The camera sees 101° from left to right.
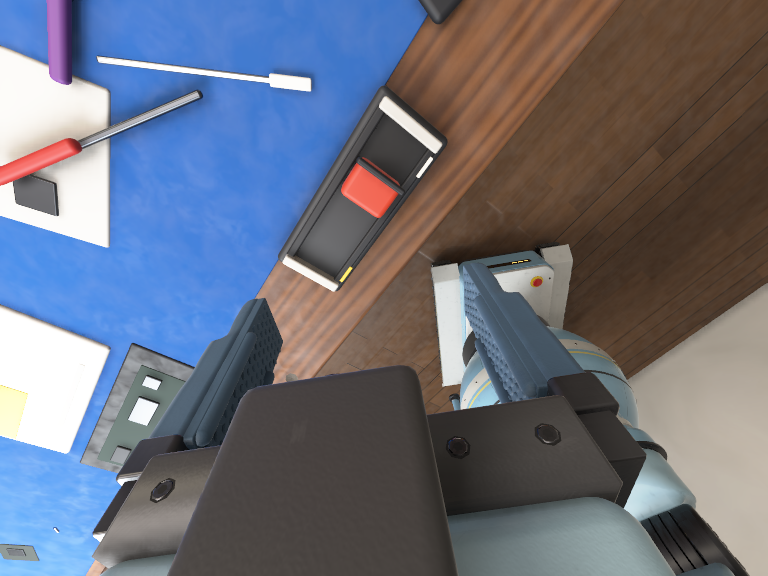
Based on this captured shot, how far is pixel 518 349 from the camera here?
0.319ft

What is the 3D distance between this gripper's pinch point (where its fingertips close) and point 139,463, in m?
0.10

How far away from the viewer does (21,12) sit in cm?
34.4

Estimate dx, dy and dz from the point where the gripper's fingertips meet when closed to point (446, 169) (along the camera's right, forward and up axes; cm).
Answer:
(9.7, 29.7, 17.8)

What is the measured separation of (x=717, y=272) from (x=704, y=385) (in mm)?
537

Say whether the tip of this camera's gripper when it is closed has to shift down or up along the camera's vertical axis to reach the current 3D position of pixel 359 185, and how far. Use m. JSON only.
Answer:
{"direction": "up", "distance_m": 0.136}

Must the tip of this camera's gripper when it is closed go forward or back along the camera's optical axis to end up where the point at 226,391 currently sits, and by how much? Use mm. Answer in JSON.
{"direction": "back", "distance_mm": 54}

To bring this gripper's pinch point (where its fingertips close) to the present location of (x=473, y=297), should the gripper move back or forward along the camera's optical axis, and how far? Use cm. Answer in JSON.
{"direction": "back", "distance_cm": 2.1}

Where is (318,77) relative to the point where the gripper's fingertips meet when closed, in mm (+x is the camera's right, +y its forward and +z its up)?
(-72, 230, 265)

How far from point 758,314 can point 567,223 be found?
1.08m

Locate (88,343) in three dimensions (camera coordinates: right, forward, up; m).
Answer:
(-0.517, 0.556, -0.097)

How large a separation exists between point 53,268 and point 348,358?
1218 mm

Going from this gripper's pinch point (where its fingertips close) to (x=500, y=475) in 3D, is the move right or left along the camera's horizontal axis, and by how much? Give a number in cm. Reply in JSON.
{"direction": "right", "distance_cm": 2.9}

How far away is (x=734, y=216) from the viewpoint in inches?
52.22

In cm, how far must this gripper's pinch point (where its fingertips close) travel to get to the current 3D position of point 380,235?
35.3

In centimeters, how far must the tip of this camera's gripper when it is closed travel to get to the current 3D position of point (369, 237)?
31.6

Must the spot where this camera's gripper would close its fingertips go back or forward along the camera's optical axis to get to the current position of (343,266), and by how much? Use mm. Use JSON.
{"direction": "forward", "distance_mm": 327}

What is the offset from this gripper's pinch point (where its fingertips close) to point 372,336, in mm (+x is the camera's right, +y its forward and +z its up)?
(-48, 1379, -226)

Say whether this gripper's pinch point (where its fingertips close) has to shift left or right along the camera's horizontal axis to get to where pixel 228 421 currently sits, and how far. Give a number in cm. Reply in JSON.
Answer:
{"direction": "left", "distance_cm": 4.4}

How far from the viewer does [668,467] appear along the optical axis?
2.066ft
